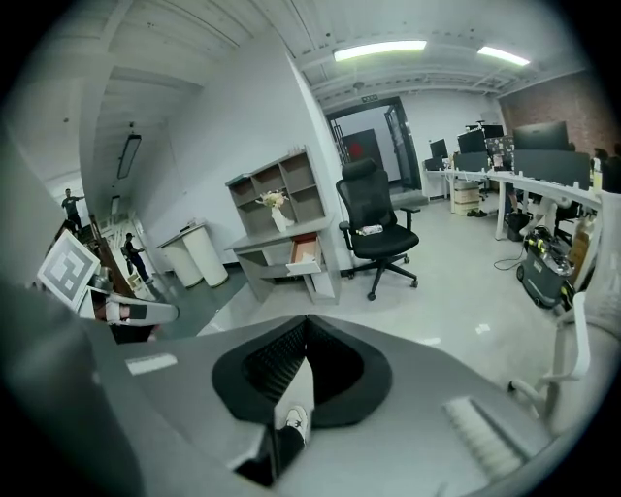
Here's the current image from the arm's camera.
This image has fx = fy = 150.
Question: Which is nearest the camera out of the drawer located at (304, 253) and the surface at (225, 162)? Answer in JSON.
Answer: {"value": "drawer located at (304, 253)"}

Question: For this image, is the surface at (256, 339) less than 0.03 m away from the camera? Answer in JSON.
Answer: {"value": false}

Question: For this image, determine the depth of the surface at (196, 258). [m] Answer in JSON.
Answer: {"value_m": 1.49}

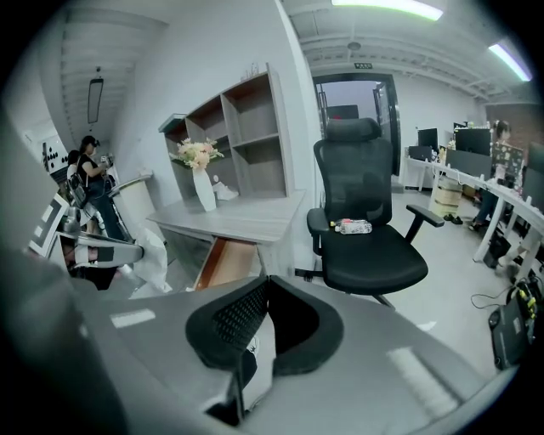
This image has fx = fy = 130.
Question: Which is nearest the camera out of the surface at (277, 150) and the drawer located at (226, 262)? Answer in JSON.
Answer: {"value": "drawer located at (226, 262)"}

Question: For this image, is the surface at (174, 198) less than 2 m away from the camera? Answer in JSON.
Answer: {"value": true}

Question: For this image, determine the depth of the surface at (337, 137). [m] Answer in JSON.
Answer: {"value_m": 0.70}

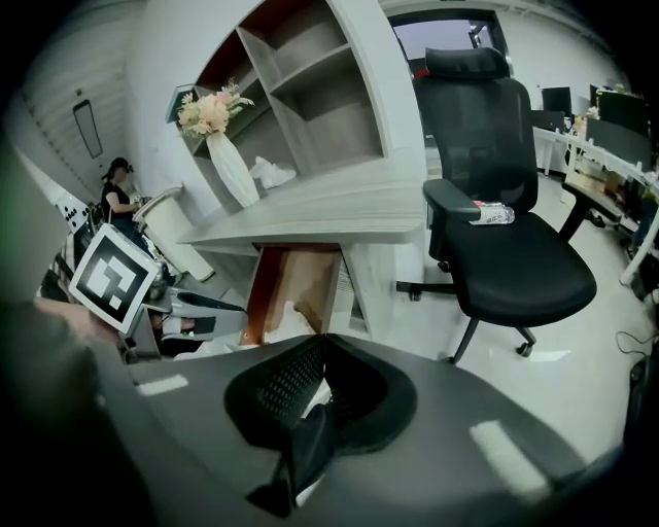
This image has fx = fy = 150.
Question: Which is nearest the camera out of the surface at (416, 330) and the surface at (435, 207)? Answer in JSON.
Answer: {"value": "surface at (435, 207)"}

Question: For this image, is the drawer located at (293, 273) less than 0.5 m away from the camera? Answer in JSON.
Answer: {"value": true}

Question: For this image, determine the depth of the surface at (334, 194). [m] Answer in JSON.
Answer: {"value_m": 0.20}

